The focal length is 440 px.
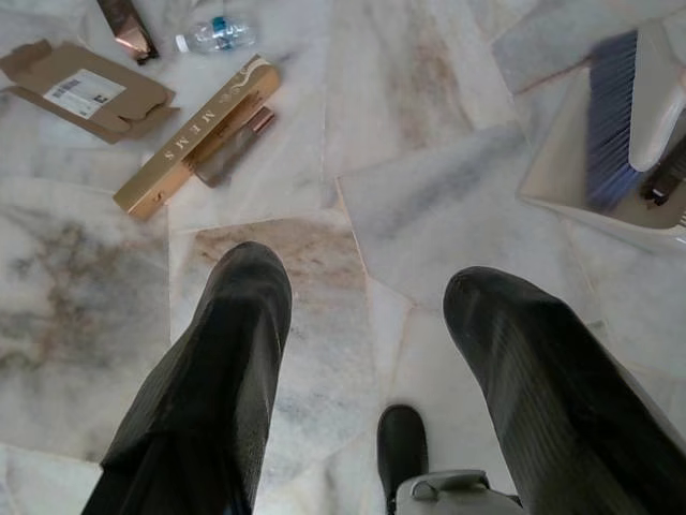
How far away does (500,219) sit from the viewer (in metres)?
0.725

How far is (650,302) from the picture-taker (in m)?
0.681

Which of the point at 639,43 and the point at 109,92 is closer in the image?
the point at 639,43

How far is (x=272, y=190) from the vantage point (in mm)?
766

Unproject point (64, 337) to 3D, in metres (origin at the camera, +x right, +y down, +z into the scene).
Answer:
(-0.488, 0.135, 0.749)

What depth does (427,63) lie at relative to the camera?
2.611 feet

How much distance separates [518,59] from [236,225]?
1.949 ft

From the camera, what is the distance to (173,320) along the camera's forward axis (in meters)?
0.738

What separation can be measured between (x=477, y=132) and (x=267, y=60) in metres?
0.416

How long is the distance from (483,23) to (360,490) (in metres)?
0.846

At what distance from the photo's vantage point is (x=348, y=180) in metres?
0.759

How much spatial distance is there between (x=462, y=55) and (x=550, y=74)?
16.1 cm

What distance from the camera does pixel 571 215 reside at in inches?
27.24

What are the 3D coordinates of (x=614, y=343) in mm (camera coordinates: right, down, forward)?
(424, 132, 677)

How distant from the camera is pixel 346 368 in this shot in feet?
2.284

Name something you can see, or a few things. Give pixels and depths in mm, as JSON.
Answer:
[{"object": "gold box", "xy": [192, 140], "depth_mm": 738}, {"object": "small plastic bottle", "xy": [220, 32], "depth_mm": 787}]
